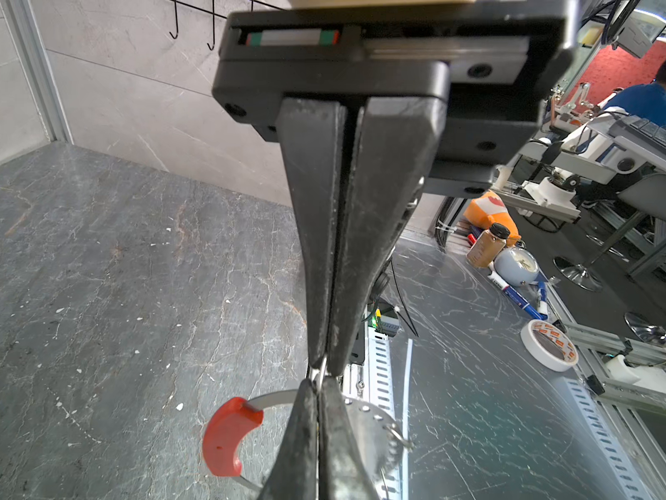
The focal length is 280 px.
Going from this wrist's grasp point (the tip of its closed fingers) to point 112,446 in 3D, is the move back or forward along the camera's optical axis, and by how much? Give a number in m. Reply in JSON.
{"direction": "forward", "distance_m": 0.208}

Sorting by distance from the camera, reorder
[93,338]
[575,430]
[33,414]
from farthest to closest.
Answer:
[575,430], [93,338], [33,414]

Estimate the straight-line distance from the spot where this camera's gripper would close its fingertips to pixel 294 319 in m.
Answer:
0.39

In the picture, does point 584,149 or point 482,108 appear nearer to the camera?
point 482,108

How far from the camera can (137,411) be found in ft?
1.09

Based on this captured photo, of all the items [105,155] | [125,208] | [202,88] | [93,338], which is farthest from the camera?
[105,155]

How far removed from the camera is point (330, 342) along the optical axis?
88mm

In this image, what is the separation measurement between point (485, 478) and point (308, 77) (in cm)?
49.4

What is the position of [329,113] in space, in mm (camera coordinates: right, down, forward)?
(-1, -35, 75)

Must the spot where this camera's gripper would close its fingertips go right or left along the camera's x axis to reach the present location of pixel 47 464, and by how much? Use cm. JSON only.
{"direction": "left", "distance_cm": 28.7}

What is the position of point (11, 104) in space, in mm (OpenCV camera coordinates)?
(-703, -296, 560)

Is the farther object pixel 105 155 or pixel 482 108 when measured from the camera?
pixel 105 155

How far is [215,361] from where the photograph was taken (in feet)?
1.30

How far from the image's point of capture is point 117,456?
0.986 ft

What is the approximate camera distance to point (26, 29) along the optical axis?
0.54m

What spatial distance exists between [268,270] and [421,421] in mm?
340

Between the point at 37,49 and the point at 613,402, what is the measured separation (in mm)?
1326

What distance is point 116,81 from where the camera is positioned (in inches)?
23.99

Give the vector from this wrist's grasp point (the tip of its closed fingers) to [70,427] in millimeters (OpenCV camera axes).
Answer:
(-286, 137, 209)

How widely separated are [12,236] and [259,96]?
24.59 inches

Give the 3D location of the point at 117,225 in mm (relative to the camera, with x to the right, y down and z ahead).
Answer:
(-415, -44, 515)

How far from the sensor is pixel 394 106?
6.9cm

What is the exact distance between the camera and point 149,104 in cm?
63.8

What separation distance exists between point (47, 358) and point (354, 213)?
18.59 inches

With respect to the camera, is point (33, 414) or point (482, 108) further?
point (33, 414)

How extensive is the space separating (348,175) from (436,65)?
34mm

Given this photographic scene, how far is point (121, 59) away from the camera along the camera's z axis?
1.913 ft
